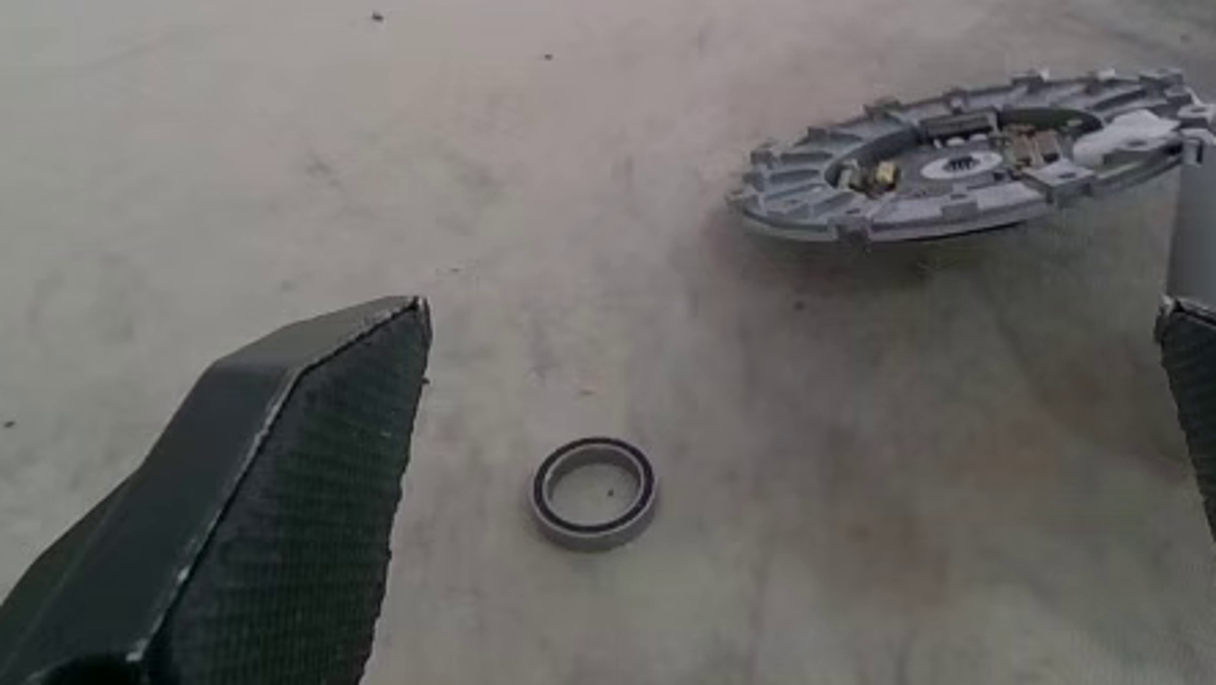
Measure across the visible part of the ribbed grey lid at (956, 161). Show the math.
True size ≈ 9.1 cm
Edges: (736, 207), (1214, 109)
Apparent size = sqrt((1214 - 736)^2 + (207 - 109)^2) = 488 px
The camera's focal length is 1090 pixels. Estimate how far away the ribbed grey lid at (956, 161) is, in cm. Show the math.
Distance from the camera = focal length * true size / apparent size = 1090 * 9.1 / 488 = 20.3 cm
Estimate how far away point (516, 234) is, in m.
0.219
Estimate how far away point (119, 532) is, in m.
0.064
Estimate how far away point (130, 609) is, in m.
0.058
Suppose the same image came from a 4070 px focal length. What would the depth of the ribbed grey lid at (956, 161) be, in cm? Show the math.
Distance from the camera = focal length * true size / apparent size = 4070 * 9.1 / 488 = 75.9 cm
